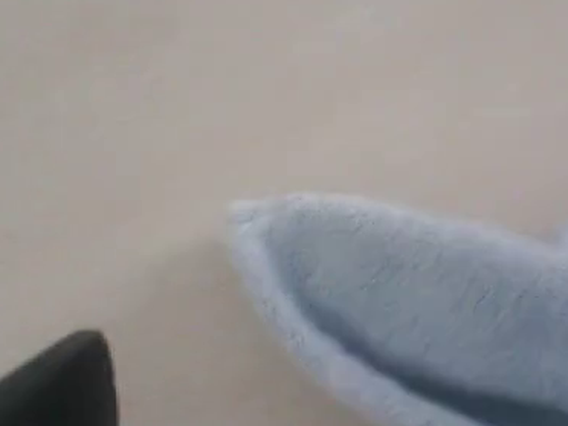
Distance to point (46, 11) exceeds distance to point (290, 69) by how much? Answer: That's about 10.2 centimeters.
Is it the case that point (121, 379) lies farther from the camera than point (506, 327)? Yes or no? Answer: Yes.
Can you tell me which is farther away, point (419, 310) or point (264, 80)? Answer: Point (264, 80) is deeper.
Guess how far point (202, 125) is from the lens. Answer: Roughly 38.0 centimeters.
